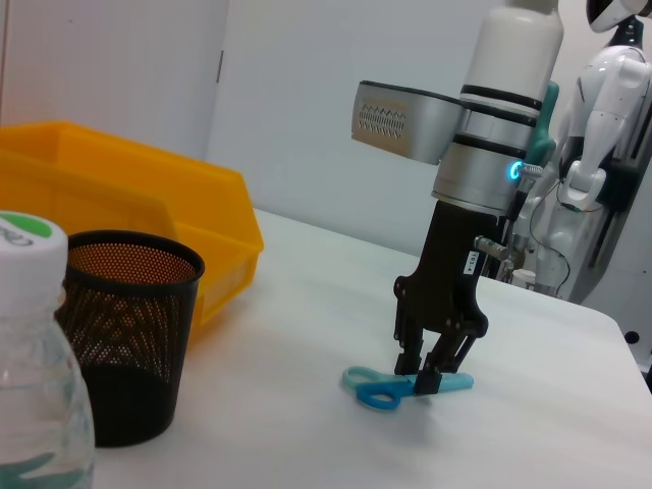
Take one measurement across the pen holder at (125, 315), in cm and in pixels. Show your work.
Real size ≈ 12.9 cm
Edges: (103, 447), (140, 234)
Size in the image = sqrt((140 - 103)^2 + (447 - 234)^2) = 216 px
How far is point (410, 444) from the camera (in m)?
0.426
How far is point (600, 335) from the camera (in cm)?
71.3
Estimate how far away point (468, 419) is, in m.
0.475
